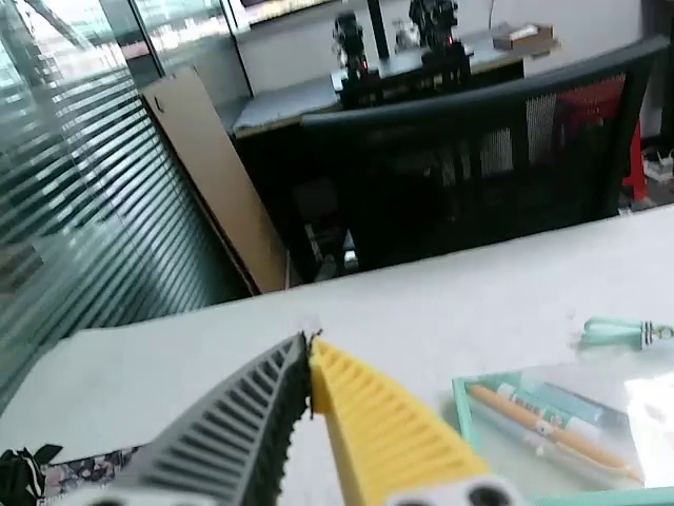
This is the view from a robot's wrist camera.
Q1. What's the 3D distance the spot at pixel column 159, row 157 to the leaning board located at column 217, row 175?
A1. 0.181 m

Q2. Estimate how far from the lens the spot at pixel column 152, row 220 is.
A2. 1.001 m

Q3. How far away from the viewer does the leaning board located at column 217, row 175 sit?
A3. 1.221 m

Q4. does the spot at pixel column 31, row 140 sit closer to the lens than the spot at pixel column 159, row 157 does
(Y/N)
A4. Y

